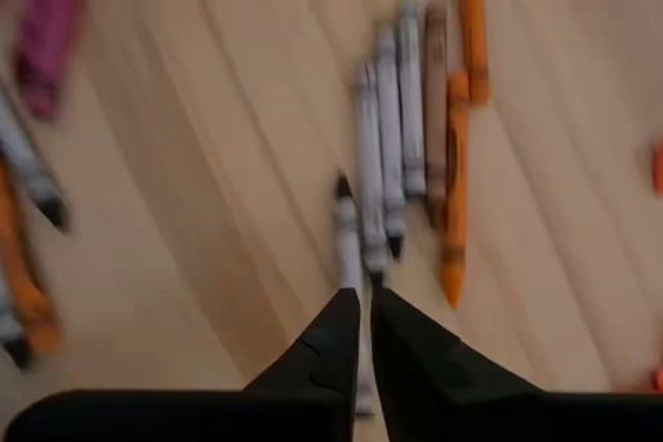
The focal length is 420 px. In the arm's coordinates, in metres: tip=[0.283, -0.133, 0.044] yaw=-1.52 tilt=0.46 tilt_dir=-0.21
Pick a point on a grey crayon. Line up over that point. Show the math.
Grey crayon: pixel (347, 239)
Spot straight below the gripper: (334, 294)
Gap right in the image ≈ 0.005 m
Gap up in the image ≈ 0.021 m
Image right, in the arm's axes = (cos(yaw), sin(yaw)) = (cos(-1.52), sin(-1.52)) = (0.051, -0.999)
Image up, in the arm's axes = (-sin(yaw), cos(yaw)) = (0.999, 0.051)
Move = gap right × image right + gap up × image up = 0.005 × (0.051, -0.999) + 0.021 × (0.999, 0.051) = (0.021, -0.004) m
Target = tip + move = (0.283, -0.133) + (0.021, -0.004) = (0.304, -0.137) m
Length of the move = √(0.021² + (-0.004)²) = 0.021 m
Already lined up (within 0.02 m)? 0.021 ≥ 0.02, so no
